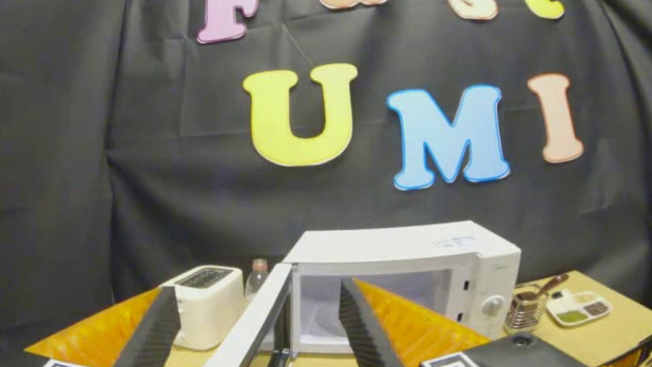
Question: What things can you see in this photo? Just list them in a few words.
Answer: Microwave, toaster, bottle, utensil holder, divided dish, colourful letters, black backdrop, gripper fingers

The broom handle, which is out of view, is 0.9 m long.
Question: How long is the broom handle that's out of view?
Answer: The broom handle is 0.9 m long.

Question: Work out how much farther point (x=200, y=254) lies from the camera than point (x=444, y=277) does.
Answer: 353 millimetres

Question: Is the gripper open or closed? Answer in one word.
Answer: Open

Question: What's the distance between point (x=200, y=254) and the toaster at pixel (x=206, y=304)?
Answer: 373 millimetres

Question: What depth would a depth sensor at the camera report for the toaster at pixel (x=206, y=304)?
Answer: 634 millimetres

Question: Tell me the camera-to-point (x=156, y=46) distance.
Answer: 1024 millimetres

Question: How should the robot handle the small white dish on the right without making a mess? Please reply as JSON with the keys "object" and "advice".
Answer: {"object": "small white divided dish", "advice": "Grip it gently by the rim, keep it level and move it slowly so the contents don't spill."}

